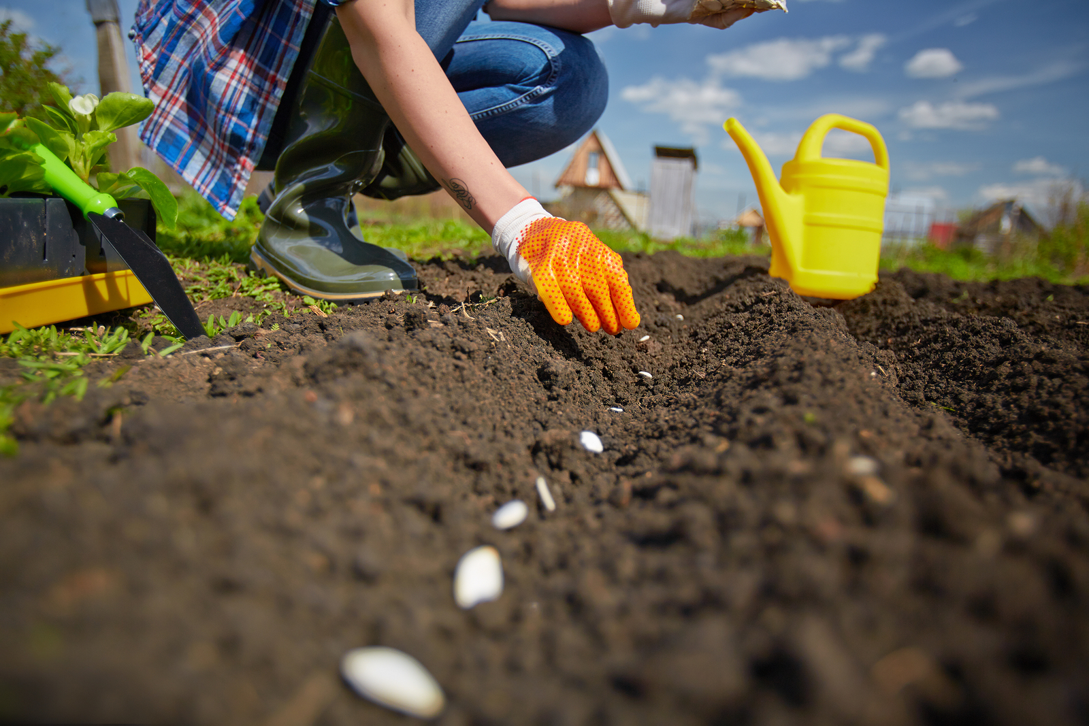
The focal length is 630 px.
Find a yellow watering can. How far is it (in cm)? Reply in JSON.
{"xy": [823, 211], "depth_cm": 92.2}
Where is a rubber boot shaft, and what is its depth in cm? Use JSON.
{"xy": [329, 184], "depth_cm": 86.7}
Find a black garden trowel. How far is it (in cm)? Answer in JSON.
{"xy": [124, 241], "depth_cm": 61.0}
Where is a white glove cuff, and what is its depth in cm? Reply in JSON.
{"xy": [514, 234], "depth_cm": 68.0}
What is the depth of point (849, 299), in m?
0.987
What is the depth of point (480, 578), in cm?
35.7
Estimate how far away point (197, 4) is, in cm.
80.1
